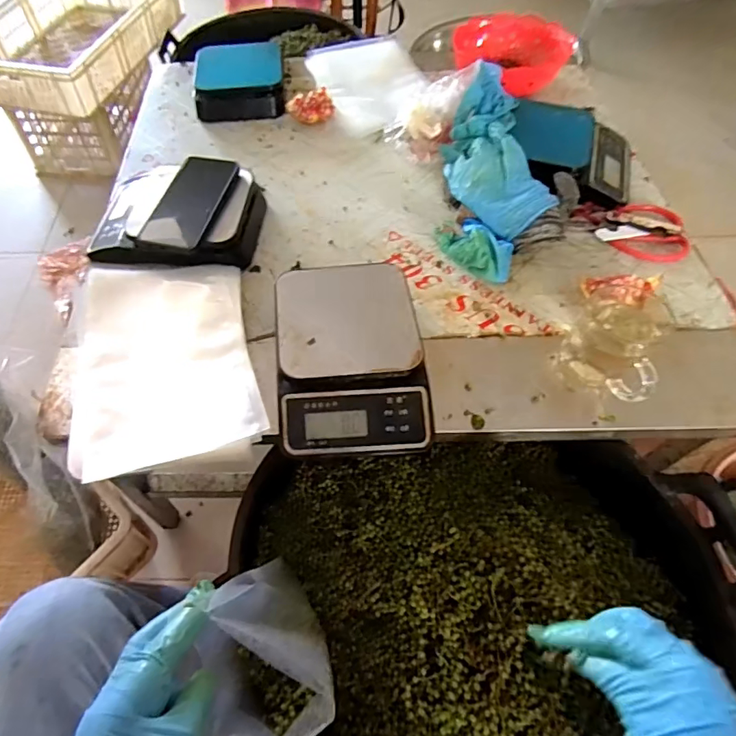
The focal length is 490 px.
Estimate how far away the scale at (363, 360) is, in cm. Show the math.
Opposite edges: (356, 264), (356, 454)
Actual size ≈ 20.1 cm
Size in pixels = 454 − 264 = 190 px
Distance from the camera = focal length × actual size ÷ size in pixels = 490 × 20.1 ÷ 190 = 51.8 cm
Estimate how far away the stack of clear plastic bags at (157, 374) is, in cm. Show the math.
Opposite edges: (111, 266), (111, 478)
Actual size ≈ 23.4 cm
Size in pixels = 478 − 266 = 212 px
Distance from the camera = focal length × actual size ÷ size in pixels = 490 × 23.4 ÷ 212 = 54.1 cm
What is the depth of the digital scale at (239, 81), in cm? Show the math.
Opposite edges: (193, 83), (284, 83)
Actual size ≈ 15.7 cm
Size in pixels = 284 − 193 = 91 px
Distance from the camera = focal length × actual size ÷ size in pixels = 490 × 15.7 ÷ 91 = 84.5 cm
